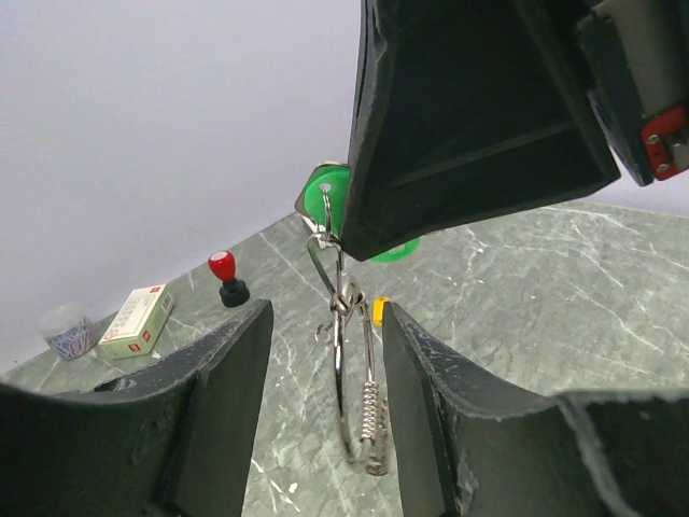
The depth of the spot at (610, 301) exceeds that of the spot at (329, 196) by 33.2 centimetres.
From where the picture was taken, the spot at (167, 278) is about 73.0 centimetres away.
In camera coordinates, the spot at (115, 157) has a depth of 61.9 centimetres.
